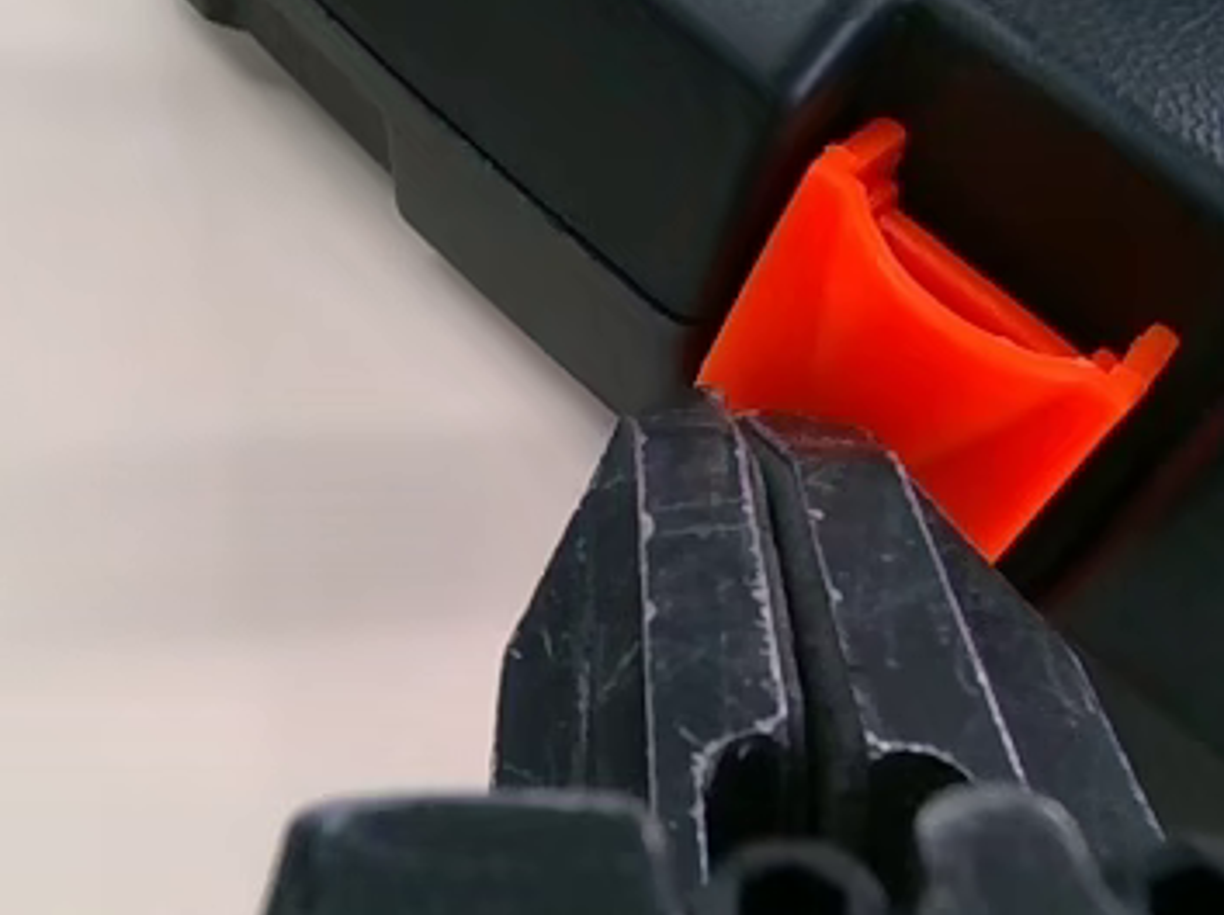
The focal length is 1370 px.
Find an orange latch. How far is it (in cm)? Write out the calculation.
Pixel: (858, 324)
Endpoints: (775, 237), (1076, 465)
Size in pixels = √((1076 - 775)² + (465 - 237)²) = 378 px
Real size ≈ 2.6 cm
Distance = focal length · real size / size in pixels = 1370 · 2.6 / 378 = 9.4 cm
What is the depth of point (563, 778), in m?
0.061
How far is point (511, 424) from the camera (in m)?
0.140
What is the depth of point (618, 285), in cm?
11.5
